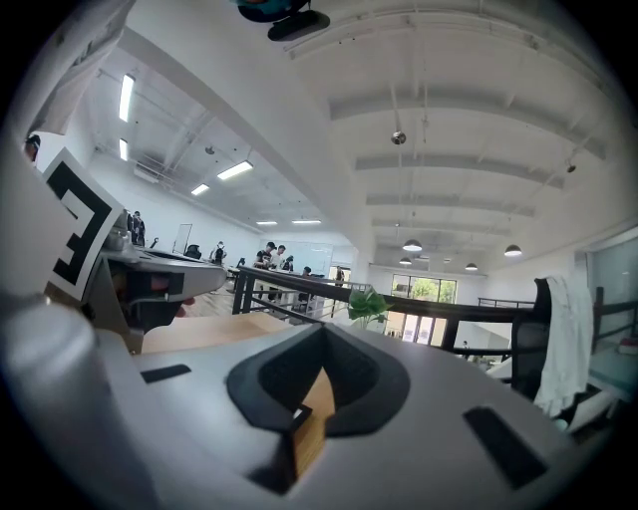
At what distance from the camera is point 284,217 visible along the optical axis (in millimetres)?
6151

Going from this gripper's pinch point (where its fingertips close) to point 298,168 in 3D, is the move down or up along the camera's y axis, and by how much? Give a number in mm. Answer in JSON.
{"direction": "up", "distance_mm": 1039}

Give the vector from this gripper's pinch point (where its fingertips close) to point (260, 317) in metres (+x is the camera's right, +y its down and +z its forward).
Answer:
(-0.356, 0.333, 0.700)

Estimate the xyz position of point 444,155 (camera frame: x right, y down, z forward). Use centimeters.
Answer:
(248.9, -196.6, 226.9)

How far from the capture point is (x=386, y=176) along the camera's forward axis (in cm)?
331.0

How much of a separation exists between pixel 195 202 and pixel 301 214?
13.405ft

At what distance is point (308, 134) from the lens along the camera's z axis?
5.524ft

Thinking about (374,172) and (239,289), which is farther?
(374,172)

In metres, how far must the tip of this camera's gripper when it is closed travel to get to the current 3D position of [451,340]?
0.857

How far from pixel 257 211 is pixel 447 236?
306.06 inches

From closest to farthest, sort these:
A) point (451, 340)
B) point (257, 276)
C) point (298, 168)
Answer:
point (451, 340)
point (257, 276)
point (298, 168)

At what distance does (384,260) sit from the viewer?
5672mm

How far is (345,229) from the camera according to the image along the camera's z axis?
3.379m

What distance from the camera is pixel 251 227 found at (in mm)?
6157

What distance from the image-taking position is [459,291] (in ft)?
14.415

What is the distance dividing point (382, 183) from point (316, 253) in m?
3.312

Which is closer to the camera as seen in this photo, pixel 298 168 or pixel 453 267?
pixel 298 168

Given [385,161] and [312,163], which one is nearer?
[312,163]

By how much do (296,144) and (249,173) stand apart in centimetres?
314.9

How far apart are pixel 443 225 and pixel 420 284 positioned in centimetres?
226.8

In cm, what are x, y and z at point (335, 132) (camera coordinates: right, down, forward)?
(23.1, -212.8, 228.3)

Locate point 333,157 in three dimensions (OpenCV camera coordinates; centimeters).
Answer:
(19.0, -163.1, 236.5)

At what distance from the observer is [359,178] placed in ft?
11.832

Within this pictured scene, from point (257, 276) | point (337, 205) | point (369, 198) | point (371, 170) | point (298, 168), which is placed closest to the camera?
point (257, 276)

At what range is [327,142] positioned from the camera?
2114 mm

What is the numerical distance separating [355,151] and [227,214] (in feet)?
16.909

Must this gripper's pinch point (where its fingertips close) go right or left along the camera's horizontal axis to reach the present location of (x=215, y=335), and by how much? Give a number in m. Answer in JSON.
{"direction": "left", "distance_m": 0.395}
